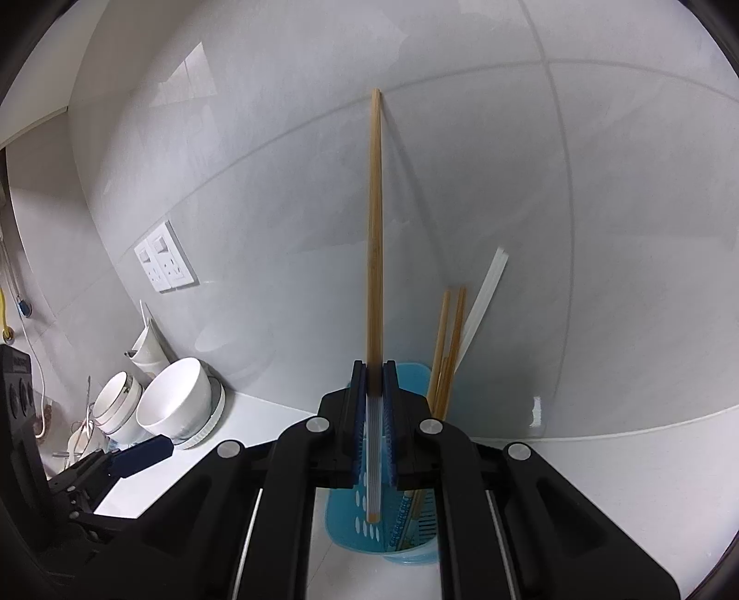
In camera coordinates, the spot at pixel (272, 264) has a depth of 23.5 cm.
Between the spot at pixel (514, 324) and the spot at pixel (375, 323), the nearer to the camera turns out to be the spot at pixel (375, 323).
The spot at pixel (439, 315) has a depth from the camera of 20.3 cm.
The spot at pixel (575, 146) lies at roughly 10.5 cm from the camera.
Given the spot at pixel (415, 267) and the spot at pixel (467, 119), the farther one from the lens is the spot at pixel (415, 267).
The distance separating the spot at pixel (514, 324) and the spot at pixel (375, 323) is roughly 11.1 cm.
